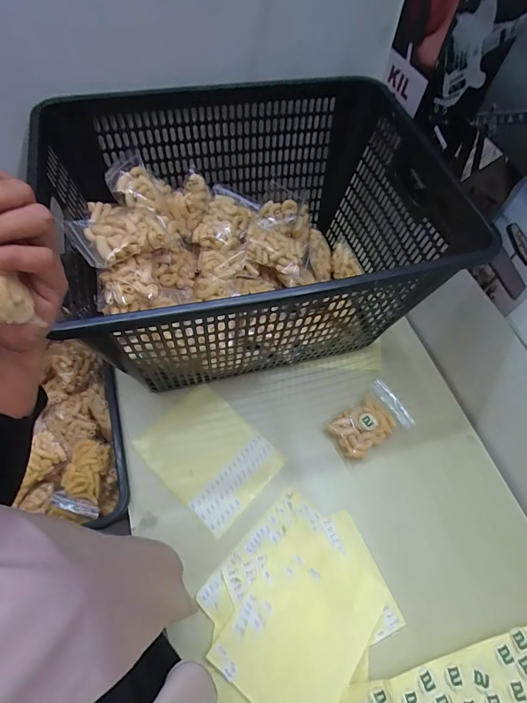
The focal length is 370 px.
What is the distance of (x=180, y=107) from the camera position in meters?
0.614

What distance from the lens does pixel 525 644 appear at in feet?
1.584

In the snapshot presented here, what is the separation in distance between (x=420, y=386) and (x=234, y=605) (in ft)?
1.612

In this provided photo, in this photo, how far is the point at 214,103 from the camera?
0.619m

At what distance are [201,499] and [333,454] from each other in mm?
229

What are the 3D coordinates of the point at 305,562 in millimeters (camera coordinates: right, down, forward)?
(61, 310, 549)

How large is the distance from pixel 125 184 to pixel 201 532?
1.814ft

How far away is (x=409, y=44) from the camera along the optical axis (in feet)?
1.987

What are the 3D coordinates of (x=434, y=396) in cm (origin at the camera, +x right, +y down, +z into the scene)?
(32.8, 8.5, 71.5)

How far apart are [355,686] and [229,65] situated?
3.216 ft

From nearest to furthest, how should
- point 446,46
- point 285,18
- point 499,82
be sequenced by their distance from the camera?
1. point 499,82
2. point 446,46
3. point 285,18

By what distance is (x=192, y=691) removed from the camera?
0.293m

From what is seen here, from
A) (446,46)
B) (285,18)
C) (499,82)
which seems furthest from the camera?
(285,18)

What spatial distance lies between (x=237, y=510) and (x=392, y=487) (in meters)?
0.264

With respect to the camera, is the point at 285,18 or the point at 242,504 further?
the point at 285,18

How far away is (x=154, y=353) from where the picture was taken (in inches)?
19.29

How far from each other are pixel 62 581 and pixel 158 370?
0.356 meters

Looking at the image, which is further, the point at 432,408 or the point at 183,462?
the point at 432,408

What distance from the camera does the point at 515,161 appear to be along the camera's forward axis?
48.2cm

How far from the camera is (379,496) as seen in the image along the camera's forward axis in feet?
2.054

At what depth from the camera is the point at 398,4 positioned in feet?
2.006

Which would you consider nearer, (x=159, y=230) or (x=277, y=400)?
(x=159, y=230)

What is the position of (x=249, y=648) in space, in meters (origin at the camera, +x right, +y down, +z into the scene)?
(-0.019, 0.392, 0.491)
